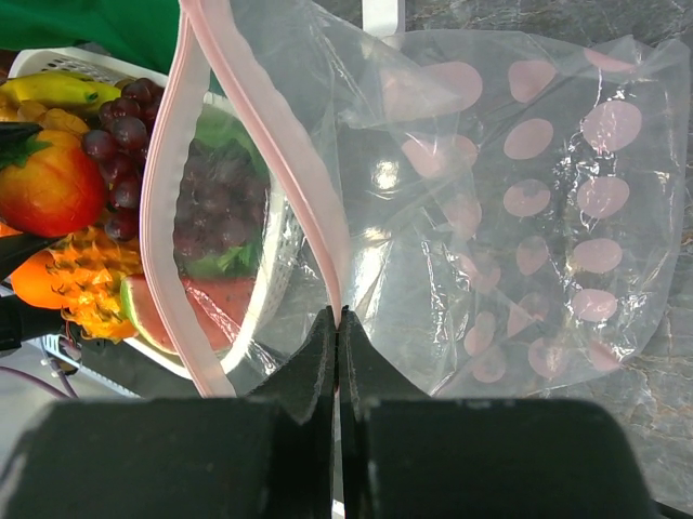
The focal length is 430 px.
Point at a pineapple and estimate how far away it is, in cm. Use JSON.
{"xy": [92, 264], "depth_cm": 32.5}
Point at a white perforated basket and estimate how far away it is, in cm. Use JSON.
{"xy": [283, 235], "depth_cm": 31.4}
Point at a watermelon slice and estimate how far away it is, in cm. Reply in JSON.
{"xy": [220, 302], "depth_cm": 33.6}
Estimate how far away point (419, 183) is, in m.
0.341
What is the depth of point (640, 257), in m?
0.288
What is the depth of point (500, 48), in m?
0.305
